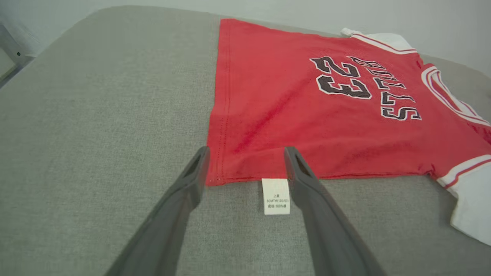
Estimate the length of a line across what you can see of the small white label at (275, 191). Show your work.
Physical span ≈ 3.0 cm
Endpoints: (275, 179), (277, 214)
Span in the image = √((277 − 275)² + (214 − 179)²) = 35 px
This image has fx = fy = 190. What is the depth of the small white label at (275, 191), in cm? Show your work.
Distance from the camera = focal length × physical span ÷ span in the image = 190 × 3.0 ÷ 35 = 16.3 cm
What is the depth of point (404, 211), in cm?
18.3
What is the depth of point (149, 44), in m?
0.270
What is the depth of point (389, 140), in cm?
21.5
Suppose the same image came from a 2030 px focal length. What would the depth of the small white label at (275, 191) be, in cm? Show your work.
Distance from the camera = focal length × physical span ÷ span in the image = 2030 × 3.0 ÷ 35 = 174.0 cm
